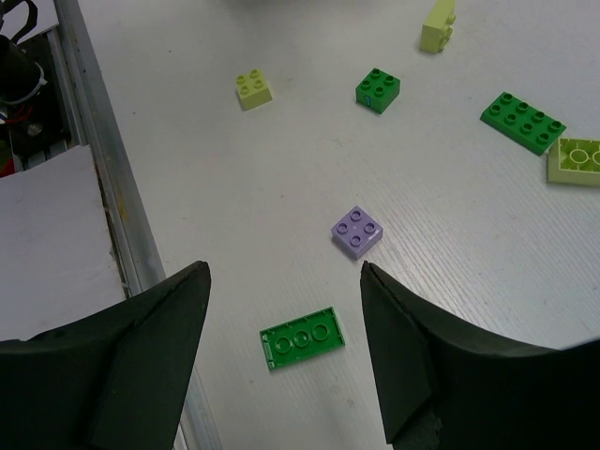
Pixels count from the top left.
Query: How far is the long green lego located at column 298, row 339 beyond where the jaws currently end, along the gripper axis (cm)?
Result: ~3.8cm
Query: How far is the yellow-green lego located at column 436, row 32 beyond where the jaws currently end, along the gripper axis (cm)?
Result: ~30.0cm
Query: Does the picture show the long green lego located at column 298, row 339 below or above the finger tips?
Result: Below
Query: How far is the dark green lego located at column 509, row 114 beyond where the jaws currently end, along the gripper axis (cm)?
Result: ~21.0cm
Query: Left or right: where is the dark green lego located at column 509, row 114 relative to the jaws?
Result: Right
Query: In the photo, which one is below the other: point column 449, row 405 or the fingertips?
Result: Point column 449, row 405
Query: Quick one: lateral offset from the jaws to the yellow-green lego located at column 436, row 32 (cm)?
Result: 13.9cm to the right
